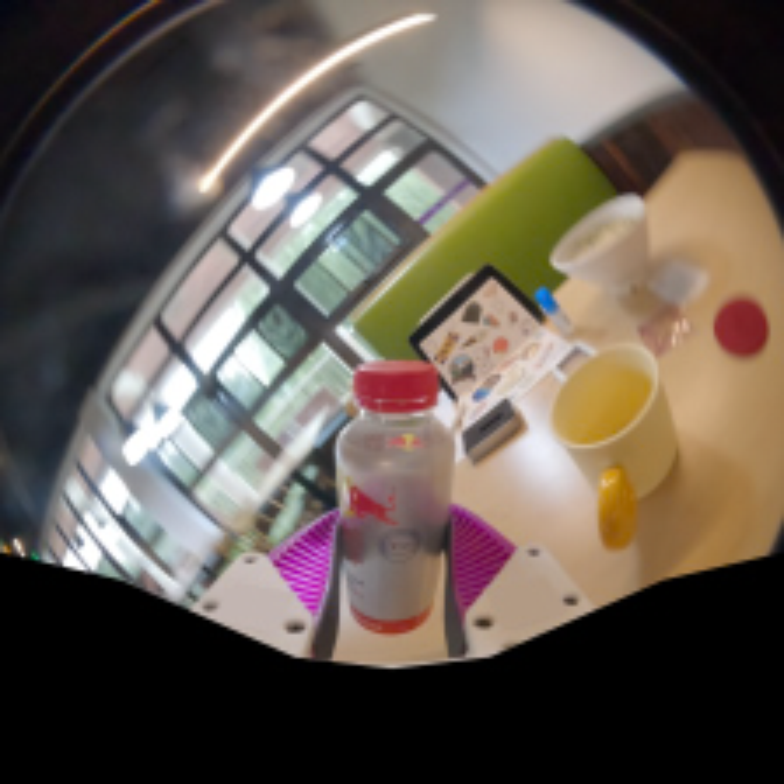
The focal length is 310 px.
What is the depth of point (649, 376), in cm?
16.2
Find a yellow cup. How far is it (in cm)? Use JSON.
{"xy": [614, 418], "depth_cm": 20.1}
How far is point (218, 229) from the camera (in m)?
2.440
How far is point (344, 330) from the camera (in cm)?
292.6
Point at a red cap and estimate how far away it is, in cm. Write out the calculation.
Pixel: (400, 390)
Edges: (355, 386), (439, 386)
Size in pixels = 439 - 355 = 84 px
True size ≈ 2.9 cm
Depth = focal length * true size / size in pixels = 310 * 2.9 / 84 = 10.7 cm
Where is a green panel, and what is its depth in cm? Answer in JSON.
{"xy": [509, 225], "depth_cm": 96.6}
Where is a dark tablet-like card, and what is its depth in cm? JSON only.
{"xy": [477, 334], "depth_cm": 58.6}
